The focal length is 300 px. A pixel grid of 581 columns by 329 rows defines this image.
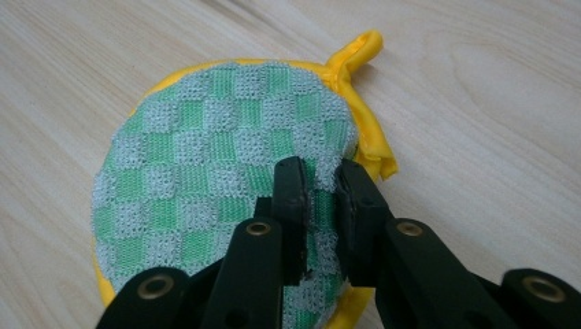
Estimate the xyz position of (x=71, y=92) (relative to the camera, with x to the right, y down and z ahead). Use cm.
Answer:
(-11.6, -3.9, 15.7)

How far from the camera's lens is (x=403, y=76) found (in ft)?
0.44

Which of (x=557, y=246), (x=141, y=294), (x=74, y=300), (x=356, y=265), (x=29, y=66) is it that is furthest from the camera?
(x=29, y=66)

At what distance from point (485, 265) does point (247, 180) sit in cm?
9.7

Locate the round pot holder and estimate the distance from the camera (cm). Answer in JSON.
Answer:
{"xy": [226, 199], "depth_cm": 10.3}

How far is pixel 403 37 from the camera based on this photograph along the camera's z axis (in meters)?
0.14

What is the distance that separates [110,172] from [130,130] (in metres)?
0.02

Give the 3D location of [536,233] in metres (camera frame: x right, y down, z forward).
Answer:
(0.095, 0.026, 0.114)

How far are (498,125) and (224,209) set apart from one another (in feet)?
0.38

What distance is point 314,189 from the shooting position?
0.09m

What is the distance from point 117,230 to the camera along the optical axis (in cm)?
10.8

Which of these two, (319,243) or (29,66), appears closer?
(319,243)

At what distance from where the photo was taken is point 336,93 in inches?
3.87

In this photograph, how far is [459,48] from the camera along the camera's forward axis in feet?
0.44

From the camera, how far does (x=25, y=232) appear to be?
0.469 ft

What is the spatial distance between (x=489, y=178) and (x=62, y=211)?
193 millimetres

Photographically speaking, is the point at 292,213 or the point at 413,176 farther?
the point at 413,176

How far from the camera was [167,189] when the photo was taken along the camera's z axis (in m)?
0.11
